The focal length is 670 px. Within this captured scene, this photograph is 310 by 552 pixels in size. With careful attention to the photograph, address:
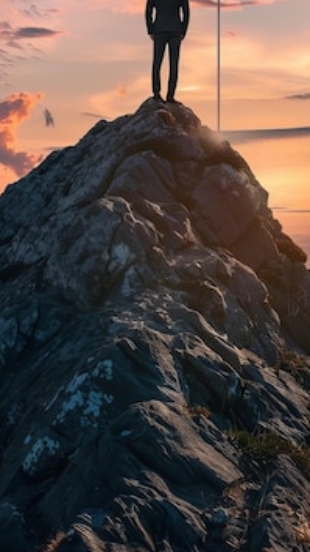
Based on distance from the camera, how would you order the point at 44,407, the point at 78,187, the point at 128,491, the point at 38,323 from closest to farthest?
the point at 128,491
the point at 44,407
the point at 38,323
the point at 78,187

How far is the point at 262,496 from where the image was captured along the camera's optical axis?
13677mm

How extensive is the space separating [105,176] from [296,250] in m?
9.30

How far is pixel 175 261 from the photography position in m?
22.4

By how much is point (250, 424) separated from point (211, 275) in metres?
6.88

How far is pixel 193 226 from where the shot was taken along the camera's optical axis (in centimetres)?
2551

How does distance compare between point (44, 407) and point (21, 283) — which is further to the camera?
point (21, 283)

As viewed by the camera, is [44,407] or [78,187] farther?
[78,187]

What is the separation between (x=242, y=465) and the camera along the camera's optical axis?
15110 millimetres

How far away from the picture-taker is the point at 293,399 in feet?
64.4

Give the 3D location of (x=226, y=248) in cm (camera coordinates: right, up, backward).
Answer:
(282, 108, -2627)

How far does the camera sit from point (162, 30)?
86.0ft

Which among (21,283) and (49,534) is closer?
(49,534)

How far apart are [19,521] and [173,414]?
3.93m

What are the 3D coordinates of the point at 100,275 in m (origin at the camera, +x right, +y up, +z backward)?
(-1.71, 0.03, -21.10)

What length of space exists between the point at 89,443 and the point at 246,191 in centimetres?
1633

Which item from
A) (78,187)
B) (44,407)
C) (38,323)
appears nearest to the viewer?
(44,407)

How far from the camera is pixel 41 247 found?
23599 mm

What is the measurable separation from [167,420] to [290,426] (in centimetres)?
484

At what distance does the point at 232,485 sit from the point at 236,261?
12253 mm

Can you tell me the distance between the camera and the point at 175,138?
2760cm

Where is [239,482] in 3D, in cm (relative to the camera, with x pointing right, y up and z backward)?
(179, -439, -1428)

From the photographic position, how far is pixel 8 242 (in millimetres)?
27553
